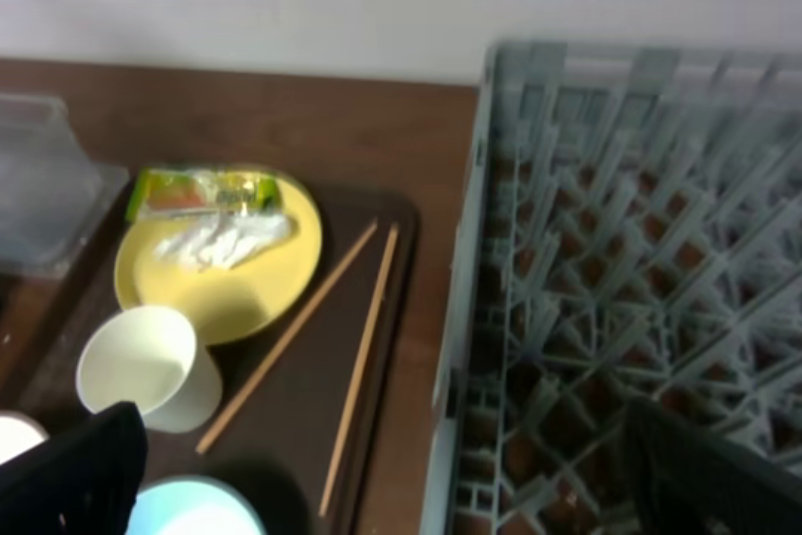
**do i go right to grab the light blue bowl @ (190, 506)?**
No

**How far in front of the end effector tip, along its axis, is the light blue bowl in centimetres? Just the number.**
13.8

**How far across, left or right, is the brown serving tray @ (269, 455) from the jaws in centimetres? Just the number. Positive means left.**
7.5

**How far in front of the end effector tip, along its axis, is the brown serving tray in centimetres? Just the number.**
18.5

